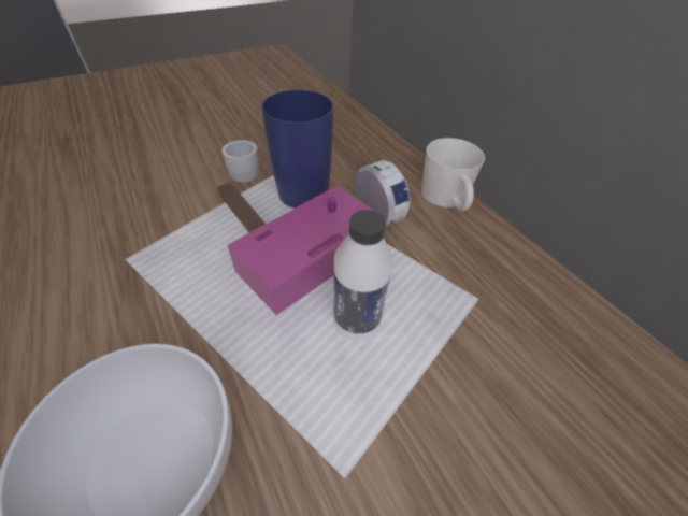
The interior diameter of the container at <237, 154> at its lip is 0.04m.
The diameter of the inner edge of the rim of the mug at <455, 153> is 0.08m.
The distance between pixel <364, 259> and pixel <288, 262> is 0.12m.
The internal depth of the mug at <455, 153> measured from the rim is 0.06m.
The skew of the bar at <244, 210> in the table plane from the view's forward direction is 38°.
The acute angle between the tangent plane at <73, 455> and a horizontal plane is 56°.
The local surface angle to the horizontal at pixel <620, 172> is 90°.
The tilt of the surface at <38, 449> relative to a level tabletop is 82°.
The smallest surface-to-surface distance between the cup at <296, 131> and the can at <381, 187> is 0.04m.
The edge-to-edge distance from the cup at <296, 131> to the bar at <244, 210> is 0.05m.
